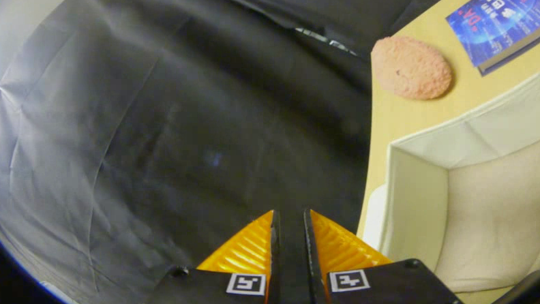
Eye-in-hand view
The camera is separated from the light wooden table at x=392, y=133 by 45.0cm.
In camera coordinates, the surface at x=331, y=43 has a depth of 68.7cm.
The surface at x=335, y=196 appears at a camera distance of 60.4cm.
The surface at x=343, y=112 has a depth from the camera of 65.1cm.
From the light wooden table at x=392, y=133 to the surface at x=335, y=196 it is 26.3cm.
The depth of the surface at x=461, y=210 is 23.1cm.
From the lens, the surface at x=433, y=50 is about 28.8cm away.
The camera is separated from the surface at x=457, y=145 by 18.8cm.
